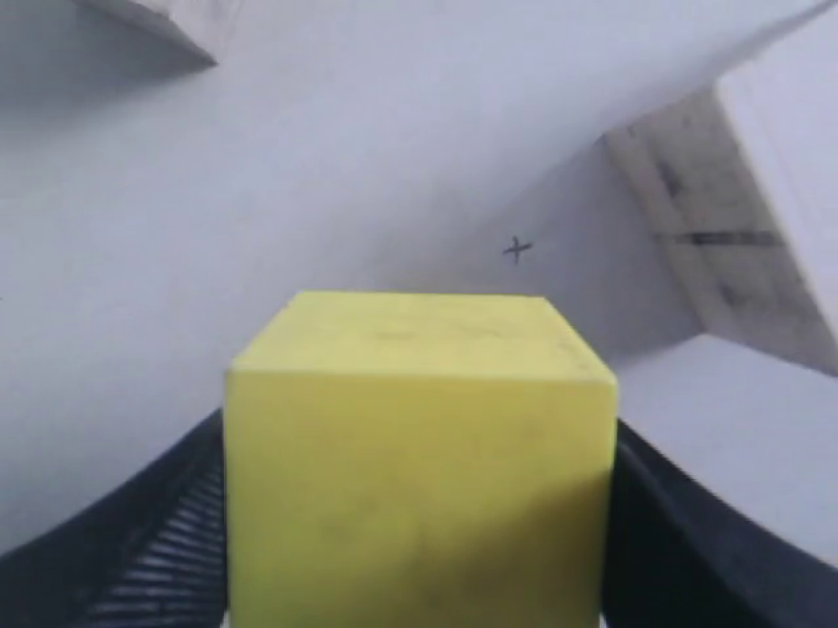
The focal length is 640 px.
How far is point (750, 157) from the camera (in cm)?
14.8
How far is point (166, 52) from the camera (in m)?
0.21
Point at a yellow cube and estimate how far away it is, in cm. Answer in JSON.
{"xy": [419, 433], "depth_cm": 9.7}
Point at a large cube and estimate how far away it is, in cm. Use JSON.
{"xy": [773, 196], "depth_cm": 14.8}
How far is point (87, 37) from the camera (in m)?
0.21
